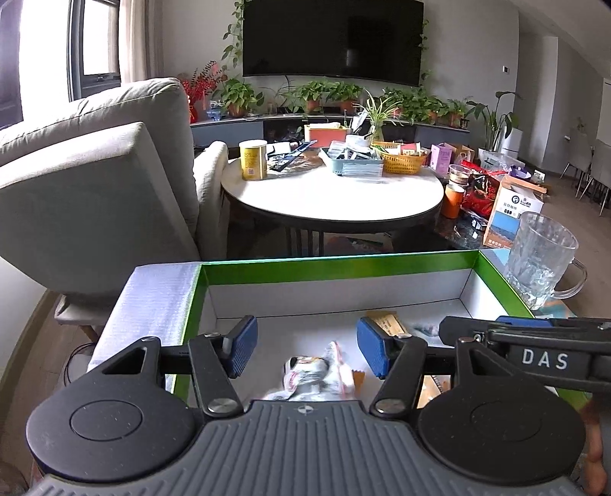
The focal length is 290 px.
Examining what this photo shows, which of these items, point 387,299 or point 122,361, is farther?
point 387,299

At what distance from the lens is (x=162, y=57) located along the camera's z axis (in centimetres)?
171.5

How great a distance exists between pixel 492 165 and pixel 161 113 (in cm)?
274.1

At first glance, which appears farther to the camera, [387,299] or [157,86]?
[157,86]

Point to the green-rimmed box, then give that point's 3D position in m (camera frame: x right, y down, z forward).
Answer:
(336, 263), at (0.027, 0.007, 0.245)

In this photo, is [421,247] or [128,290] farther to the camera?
[421,247]

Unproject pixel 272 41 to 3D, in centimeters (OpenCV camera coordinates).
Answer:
(-26.1, -174.4, 183.4)

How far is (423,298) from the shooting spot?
28.4 cm

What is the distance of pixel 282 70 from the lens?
79.01 inches

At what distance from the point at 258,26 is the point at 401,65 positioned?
4.264 feet

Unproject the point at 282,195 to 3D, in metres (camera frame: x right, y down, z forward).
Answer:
(-0.062, -0.163, 0.762)

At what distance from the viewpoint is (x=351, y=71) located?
81.63 inches

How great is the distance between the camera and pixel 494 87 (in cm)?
223.6

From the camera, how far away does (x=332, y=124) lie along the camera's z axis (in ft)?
3.766

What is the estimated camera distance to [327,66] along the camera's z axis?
202.9 cm

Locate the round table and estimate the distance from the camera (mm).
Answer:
[332, 198], 743 mm

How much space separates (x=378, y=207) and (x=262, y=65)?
1.977 m

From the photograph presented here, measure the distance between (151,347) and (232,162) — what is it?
3.322 ft

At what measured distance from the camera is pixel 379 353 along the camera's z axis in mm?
105
